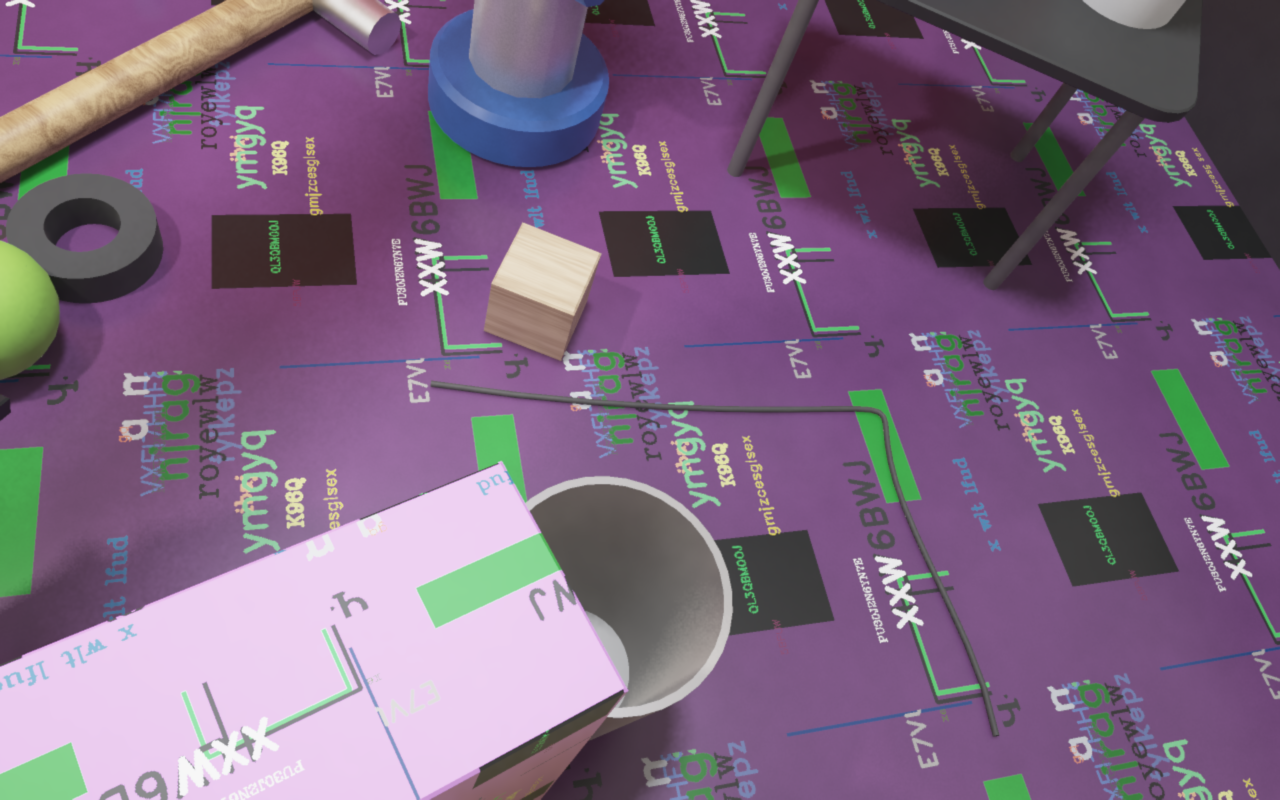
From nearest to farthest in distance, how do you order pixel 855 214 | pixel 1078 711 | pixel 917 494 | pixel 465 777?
pixel 465 777
pixel 1078 711
pixel 917 494
pixel 855 214

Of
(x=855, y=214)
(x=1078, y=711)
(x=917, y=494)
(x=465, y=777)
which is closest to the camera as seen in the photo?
(x=465, y=777)

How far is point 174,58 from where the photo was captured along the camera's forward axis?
52.3cm

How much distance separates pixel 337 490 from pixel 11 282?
0.504 feet

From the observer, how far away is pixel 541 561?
22.3 cm

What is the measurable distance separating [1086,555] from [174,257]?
0.481 meters

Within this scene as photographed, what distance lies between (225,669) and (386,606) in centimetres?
3.3

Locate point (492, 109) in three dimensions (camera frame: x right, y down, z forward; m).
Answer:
(-0.079, -0.155, 0.537)

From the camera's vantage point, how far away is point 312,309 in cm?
49.1

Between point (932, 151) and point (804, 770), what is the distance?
409 millimetres

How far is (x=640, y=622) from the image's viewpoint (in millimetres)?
417

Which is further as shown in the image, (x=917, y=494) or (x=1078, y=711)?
(x=917, y=494)

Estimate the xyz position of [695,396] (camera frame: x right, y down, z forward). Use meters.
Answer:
(0.028, -0.002, 0.515)

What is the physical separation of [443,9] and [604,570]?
0.388 m

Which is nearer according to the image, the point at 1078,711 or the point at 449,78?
the point at 1078,711

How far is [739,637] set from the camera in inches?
17.86

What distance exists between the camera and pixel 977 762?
1.472 ft

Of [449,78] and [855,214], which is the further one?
[855,214]

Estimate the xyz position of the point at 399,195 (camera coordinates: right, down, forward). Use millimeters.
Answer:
(-129, -109, 538)

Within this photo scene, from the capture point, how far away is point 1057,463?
54.6cm

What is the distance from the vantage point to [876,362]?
1.815 ft

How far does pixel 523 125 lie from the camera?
1.768 ft
